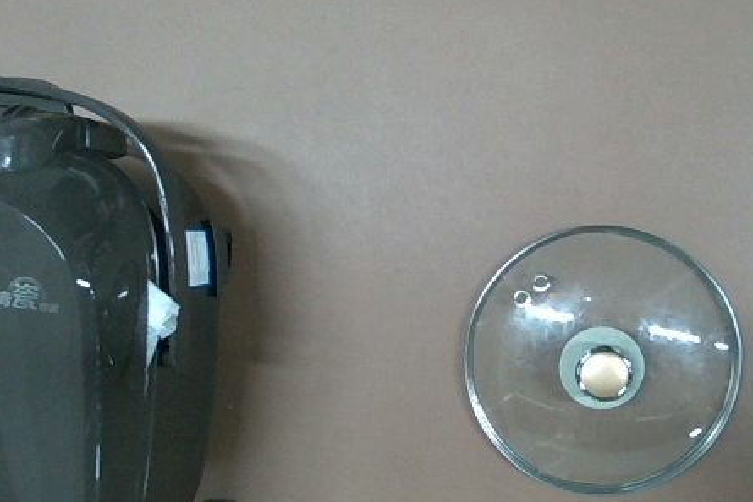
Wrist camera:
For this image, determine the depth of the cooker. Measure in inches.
16.6

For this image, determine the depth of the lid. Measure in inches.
20.8

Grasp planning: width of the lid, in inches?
9.5

